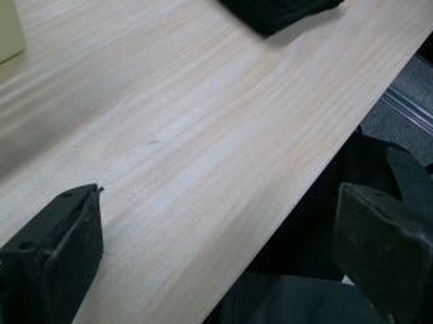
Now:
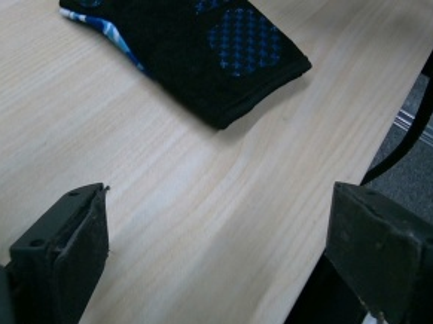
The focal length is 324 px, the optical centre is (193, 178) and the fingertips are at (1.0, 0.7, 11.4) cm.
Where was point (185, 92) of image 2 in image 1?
[241, 2]
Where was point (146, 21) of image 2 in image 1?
out of view
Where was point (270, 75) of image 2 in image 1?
out of view
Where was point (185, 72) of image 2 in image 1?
out of view
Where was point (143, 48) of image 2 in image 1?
out of view
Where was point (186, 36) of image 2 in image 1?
out of view
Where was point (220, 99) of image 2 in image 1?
[271, 7]
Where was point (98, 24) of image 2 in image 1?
out of view
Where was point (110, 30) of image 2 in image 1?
out of view
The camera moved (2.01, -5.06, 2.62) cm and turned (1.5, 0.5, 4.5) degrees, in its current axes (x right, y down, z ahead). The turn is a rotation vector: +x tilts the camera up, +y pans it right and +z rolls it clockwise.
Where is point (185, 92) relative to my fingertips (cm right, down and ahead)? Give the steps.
Match in image 1: (241, 2)
Lens distortion: small
Without the rotation = (241, 2) rotated by (-1.5, -0.5, -4.5) degrees = (224, 10)
Parallax in y = 10 - 92 = -82 px
Pixels from centre = 10 - 178 = -168 px
Depth = (focal length * move down - pixels from centre * move ahead) / parallax = (324 * (-5.06) - (-168) * 2.62) / (-82) = (-1639.44 - (-440.16)) / (-82) = -1199.28 / (-82) = 14.6 cm
Right of the camera = (x - centre x) * depth / focal length = (185 - 193) * 14.6 / 324 = -0.4 cm
Down from the camera = (y - centre y) * depth / focal length = (92 - 178) * 14.6 / 324 = -3.9 cm
Offset = (right, down, depth) - fingertips = (-0.4, -3.9, 14.6) - (1.0, 0.7, 11.4) = (-1.4, -4.6, 3.2) cm
Between the fingers? no
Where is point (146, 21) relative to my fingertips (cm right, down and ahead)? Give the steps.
Match in image 1: out of view, so can't triangulate
Depth ≈ 15.8 cm
Right of the camera = (x - centre x) * depth / focal length = (146 - 193) * 15.8 / 324 = -2.3 cm
Down from the camera = (y - centre y) * depth / focal length = (21 - 178) * 15.8 / 324 = -7.7 cm
Offset = (right, down, depth) - fingertips = (-2.3, -7.7, 15.8) - (1.0, 0.7, 11.4) = (-3.3, -8.4, 4.4) cm
Between the fingers? no
